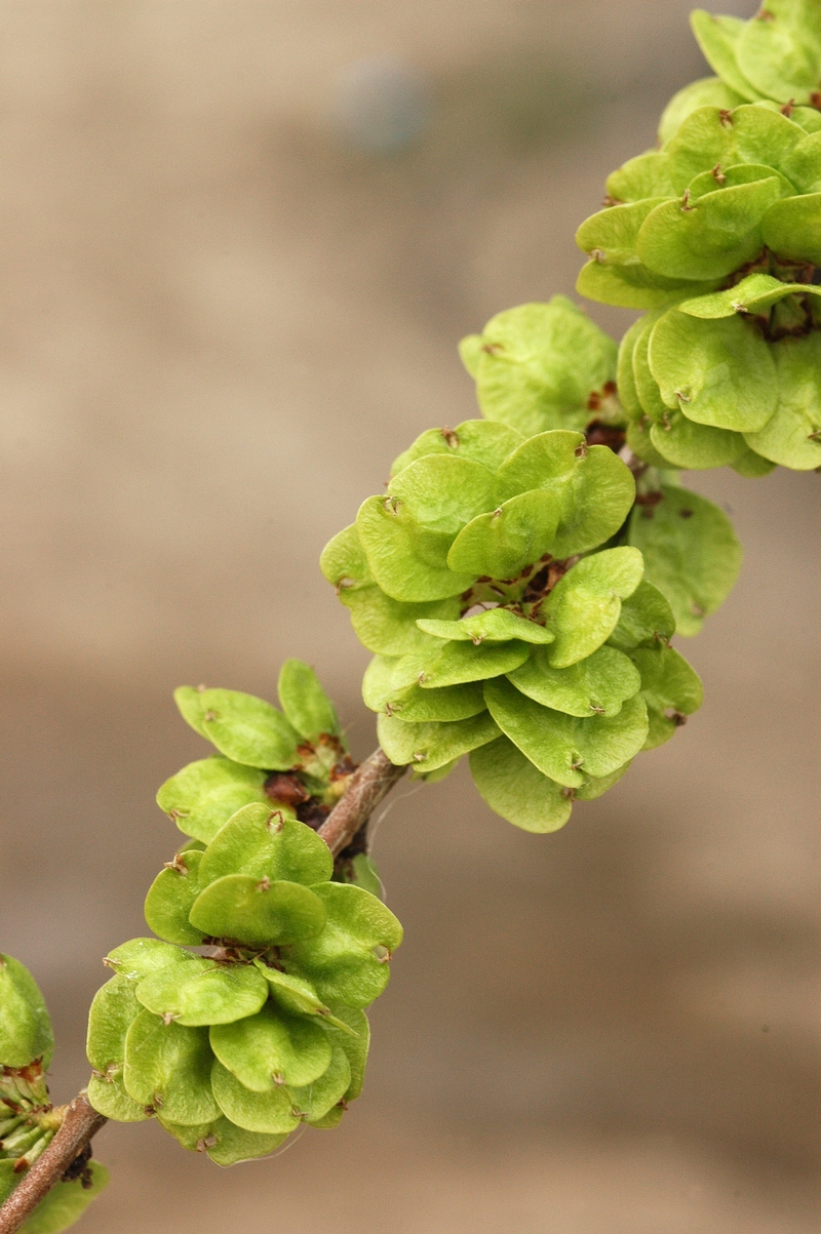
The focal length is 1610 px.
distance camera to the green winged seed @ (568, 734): 5.3 inches
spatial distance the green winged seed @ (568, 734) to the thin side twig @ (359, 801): 0.9 inches
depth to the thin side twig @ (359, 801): 5.8 inches
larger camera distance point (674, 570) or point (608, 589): point (674, 570)
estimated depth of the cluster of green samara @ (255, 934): 5.2 inches
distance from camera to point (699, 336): 5.5 inches
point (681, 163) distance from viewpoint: 5.5 inches
